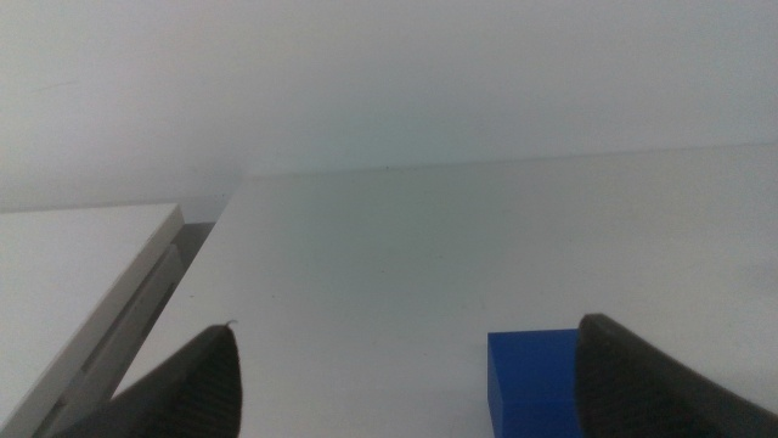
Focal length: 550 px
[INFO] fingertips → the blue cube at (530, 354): 188 mm
